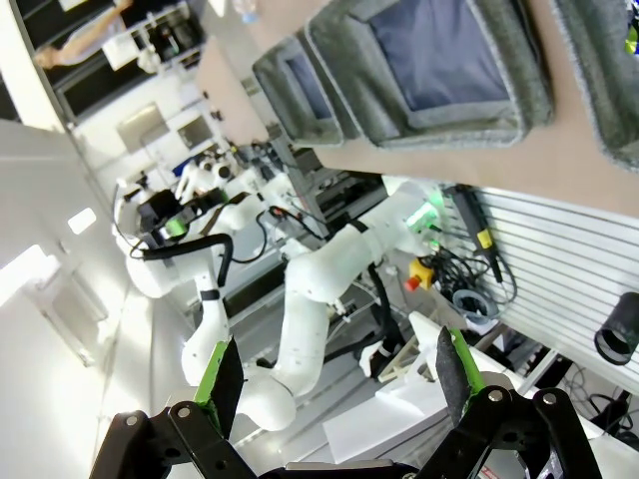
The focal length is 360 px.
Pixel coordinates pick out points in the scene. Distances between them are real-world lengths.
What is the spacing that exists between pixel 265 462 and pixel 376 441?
325.7 centimetres

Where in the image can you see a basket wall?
[459, 125]

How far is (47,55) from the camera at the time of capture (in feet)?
6.711

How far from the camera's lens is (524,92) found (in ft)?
0.899

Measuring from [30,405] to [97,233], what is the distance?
336.0 centimetres

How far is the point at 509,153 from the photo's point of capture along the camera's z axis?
0.401m

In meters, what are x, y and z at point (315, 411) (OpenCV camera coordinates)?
(-0.036, 1.873, 3.920)

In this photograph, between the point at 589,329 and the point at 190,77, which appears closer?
the point at 589,329

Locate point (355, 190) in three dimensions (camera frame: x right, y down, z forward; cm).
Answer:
(24.7, -38.1, 236.5)

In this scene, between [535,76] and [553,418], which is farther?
[535,76]

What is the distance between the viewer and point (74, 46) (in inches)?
82.49

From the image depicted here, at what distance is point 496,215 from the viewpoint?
696 mm

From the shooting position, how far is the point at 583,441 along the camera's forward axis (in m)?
0.068

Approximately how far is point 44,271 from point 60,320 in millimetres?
487

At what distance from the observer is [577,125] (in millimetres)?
287

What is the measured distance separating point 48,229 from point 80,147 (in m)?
2.864

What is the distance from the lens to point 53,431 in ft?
4.804

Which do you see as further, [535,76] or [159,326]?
[159,326]
